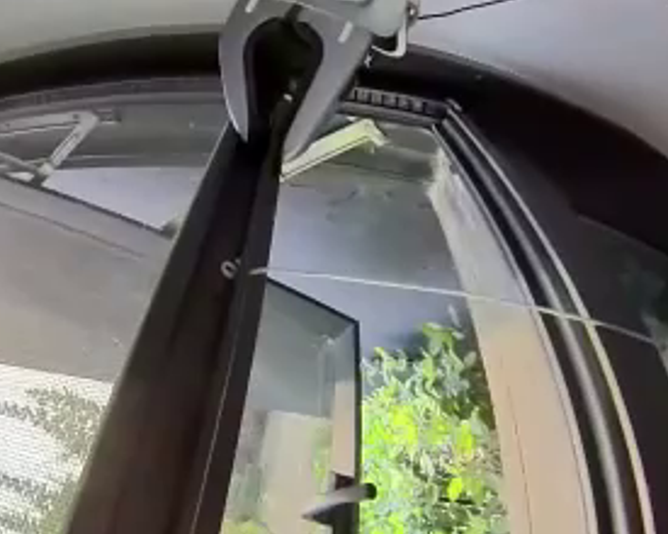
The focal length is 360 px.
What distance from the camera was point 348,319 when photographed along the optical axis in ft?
2.15

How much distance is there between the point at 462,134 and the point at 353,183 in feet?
0.57

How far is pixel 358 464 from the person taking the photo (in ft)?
1.53

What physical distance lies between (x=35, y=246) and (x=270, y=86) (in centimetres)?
41.5

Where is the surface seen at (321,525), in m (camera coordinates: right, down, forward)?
(0.007, 0.318, 0.398)

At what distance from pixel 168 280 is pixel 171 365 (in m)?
0.04

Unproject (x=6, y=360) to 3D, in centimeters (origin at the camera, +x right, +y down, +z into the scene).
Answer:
(-36.7, 8.5, 29.7)

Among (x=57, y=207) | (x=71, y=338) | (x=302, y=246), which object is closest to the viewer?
(x=71, y=338)

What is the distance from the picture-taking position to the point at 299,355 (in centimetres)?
60.5

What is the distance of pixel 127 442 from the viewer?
89 millimetres

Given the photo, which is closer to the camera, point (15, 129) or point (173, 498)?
point (173, 498)

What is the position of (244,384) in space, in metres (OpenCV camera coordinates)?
(-0.030, 0.041, 0.122)

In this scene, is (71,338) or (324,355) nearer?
(71,338)

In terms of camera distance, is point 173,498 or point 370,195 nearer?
point 173,498

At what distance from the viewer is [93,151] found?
1.508 feet

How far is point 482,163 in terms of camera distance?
376mm

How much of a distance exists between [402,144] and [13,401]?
552mm

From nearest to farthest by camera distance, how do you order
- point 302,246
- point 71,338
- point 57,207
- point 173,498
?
point 173,498, point 71,338, point 57,207, point 302,246

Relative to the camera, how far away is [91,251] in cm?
49.2

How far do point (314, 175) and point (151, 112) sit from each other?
0.22m

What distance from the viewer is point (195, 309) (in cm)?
13.1

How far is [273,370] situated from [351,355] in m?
0.14

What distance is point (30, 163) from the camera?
1.437ft
